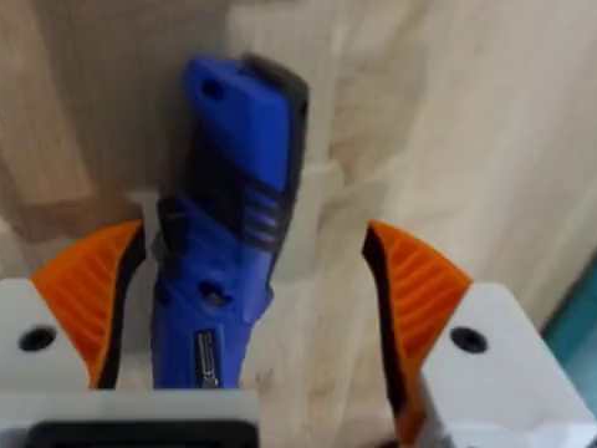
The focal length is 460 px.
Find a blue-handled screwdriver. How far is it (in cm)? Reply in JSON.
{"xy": [229, 205], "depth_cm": 16.1}
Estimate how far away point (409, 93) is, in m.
0.203
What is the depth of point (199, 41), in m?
0.163
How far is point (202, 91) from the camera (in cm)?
14.3
